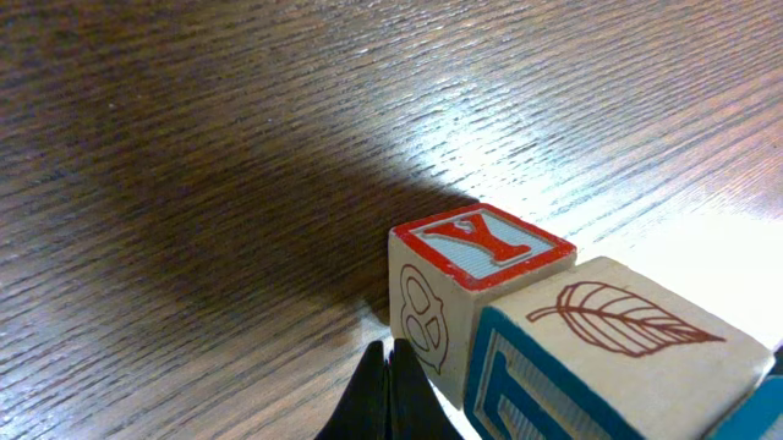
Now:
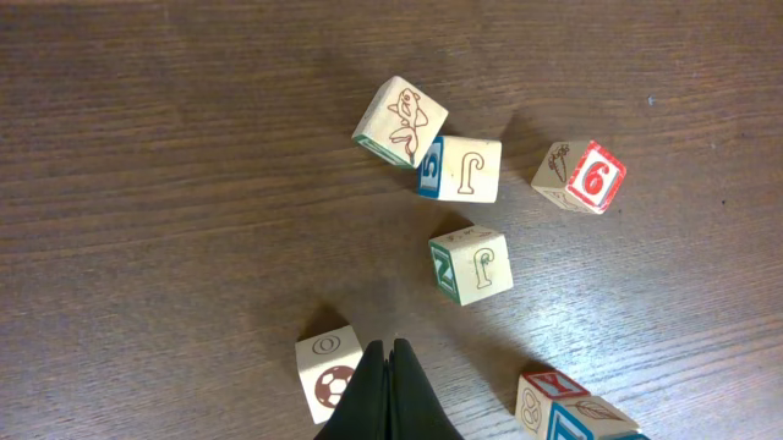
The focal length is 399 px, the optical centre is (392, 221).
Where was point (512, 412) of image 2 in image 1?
[384, 321]
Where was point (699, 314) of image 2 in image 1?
[735, 54]
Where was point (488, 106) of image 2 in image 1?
out of view
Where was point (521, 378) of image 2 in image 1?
[393, 239]
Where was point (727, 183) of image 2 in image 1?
out of view
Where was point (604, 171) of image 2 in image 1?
out of view
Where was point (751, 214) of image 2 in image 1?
out of view
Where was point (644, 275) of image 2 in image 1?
out of view
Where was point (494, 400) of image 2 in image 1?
[337, 304]
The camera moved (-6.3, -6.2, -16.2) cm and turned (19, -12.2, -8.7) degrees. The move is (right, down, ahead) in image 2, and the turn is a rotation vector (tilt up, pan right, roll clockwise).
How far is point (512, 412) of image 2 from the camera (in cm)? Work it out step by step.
Match in image 1: (384, 321)
Lens distortion: small
With the camera's turn undone = (384, 321) rotated by (-19, 12.2, 8.7) degrees = (447, 488)
Parallax in y = 488 - 412 = 76 px
Pixels from centre = 488 - 221 = 267 px
Depth = (focal length · move down - pixels from centre · move ahead) / parallax = (399 · (-6.2) - 267 · (-16.2)) / 76 = (-2473.8 - (-4325.4)) / 76 = 1851.6 / 76 = 24.4 cm
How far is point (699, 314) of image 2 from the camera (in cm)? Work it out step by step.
Match in image 1: (735, 54)
Lens distortion: small
With the camera's turn undone = (735, 54) rotated by (-19, 12.2, 8.7) degrees = (902, 241)
Parallax in x = 902 - 699 = 203 px
Pixels from centre = 902 - 392 = 510 px
Depth = (focal length · move right - pixels from centre · move ahead) / parallax = (399 · (-6.3) - 510 · (-16.2)) / 203 = (-2513.7 - (-8262)) / 203 = 5748.3 / 203 = 28.3 cm
